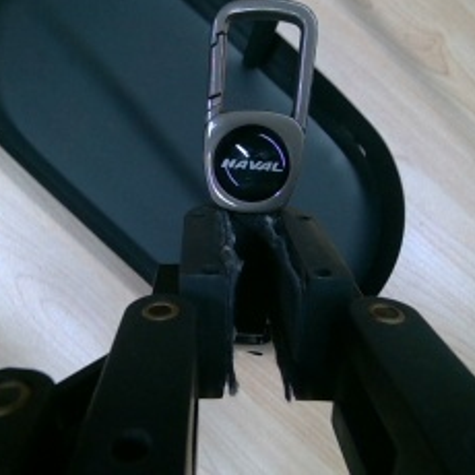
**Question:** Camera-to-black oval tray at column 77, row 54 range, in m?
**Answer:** 0.276 m

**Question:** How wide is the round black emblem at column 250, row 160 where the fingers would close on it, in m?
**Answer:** 0.016 m

